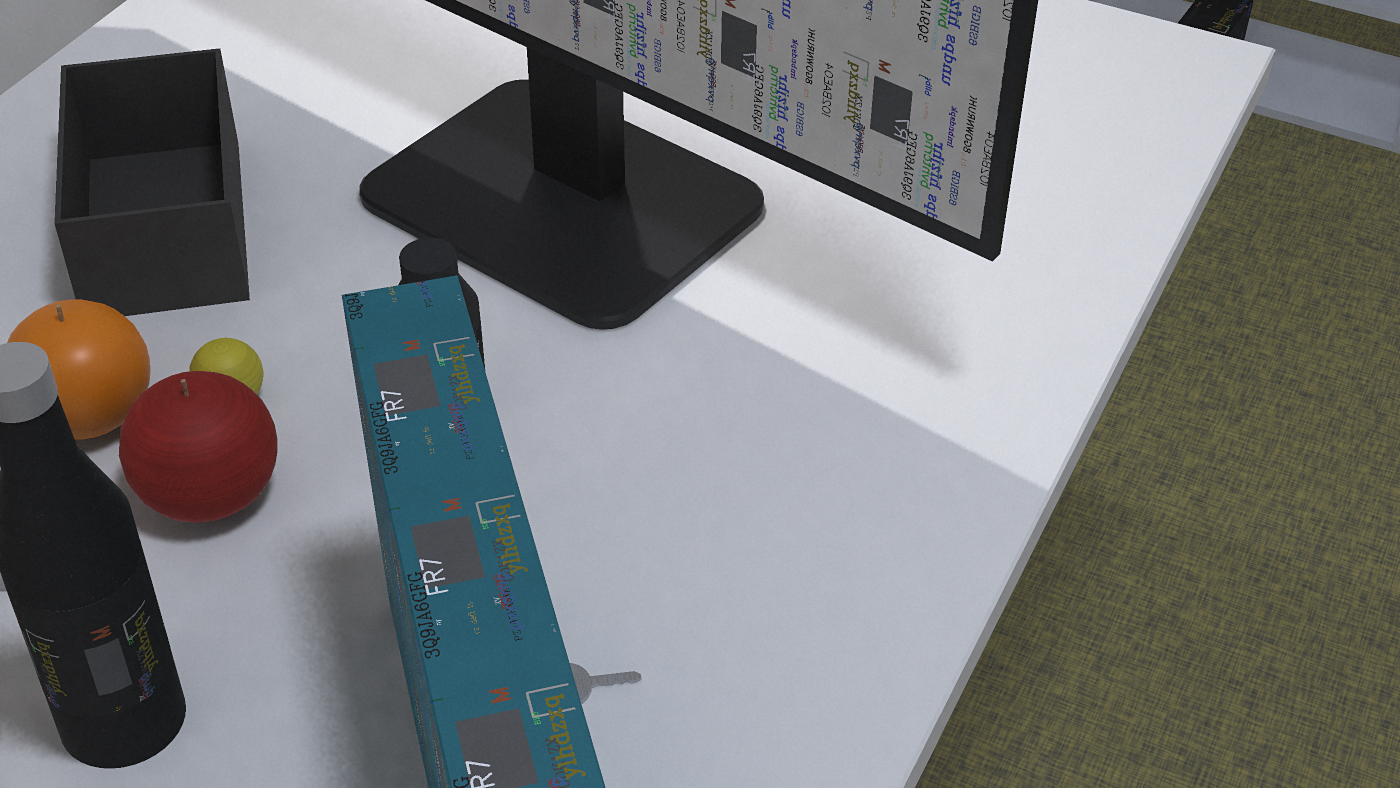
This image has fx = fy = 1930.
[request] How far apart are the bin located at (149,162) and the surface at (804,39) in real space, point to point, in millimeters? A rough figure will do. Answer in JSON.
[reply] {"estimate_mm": 478}
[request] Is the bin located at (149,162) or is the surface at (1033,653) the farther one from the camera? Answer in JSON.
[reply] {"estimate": "surface at (1033,653)"}
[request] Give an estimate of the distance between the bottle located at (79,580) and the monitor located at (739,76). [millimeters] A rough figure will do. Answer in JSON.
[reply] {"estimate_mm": 449}
